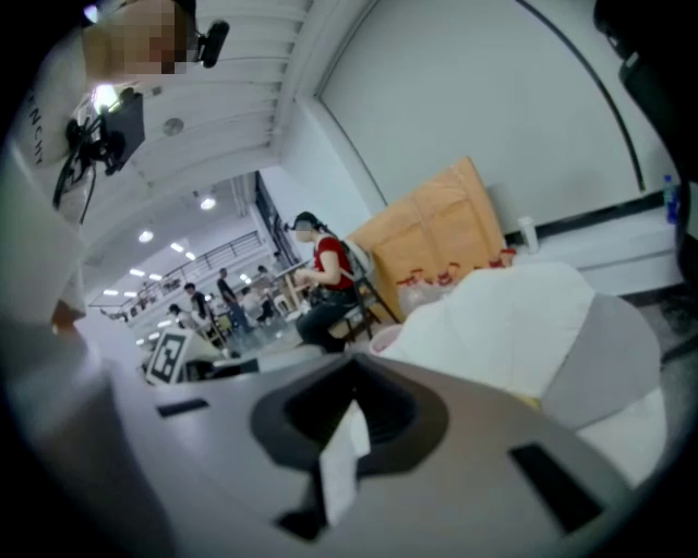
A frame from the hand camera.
> Along the viewing direction, how far away is the surface at (x=497, y=254), in centimeters?
64.5 centimetres
> How far back from the lens is the surface at (x=319, y=183), in centimeters?
168.9 centimetres
> Which of the two, the surface at (x=303, y=250) or the surface at (x=413, y=245), is further from the camera?
The surface at (x=303, y=250)
> Which has the larger distance to the camera, the surface at (x=505, y=298) or the surface at (x=285, y=275)?
The surface at (x=285, y=275)
> Find the depth of the surface at (x=414, y=361). [centimeters]
51.3 centimetres
